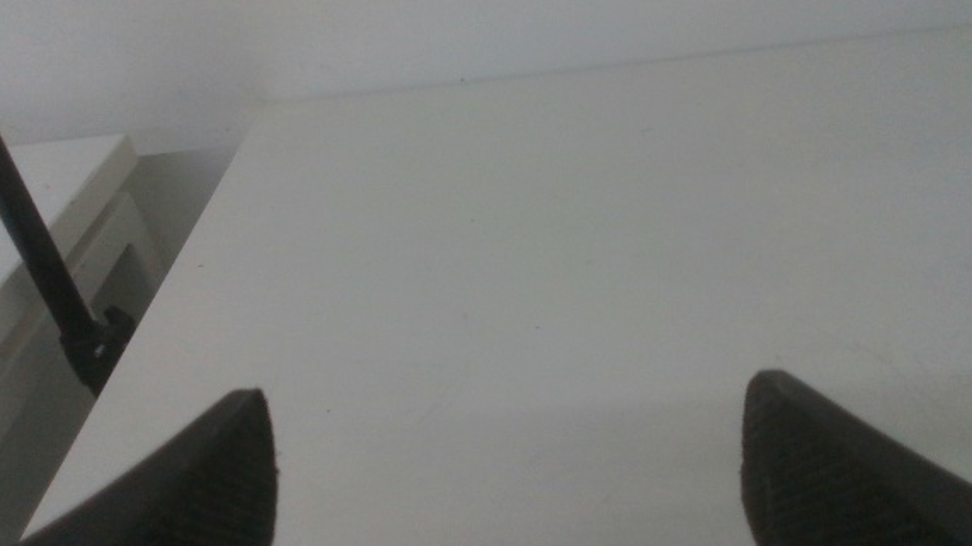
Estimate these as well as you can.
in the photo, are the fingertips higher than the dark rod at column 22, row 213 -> no
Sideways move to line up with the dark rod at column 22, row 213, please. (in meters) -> left: 0.270
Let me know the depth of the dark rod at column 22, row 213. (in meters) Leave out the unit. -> 0.443
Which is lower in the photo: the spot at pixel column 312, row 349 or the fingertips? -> the fingertips
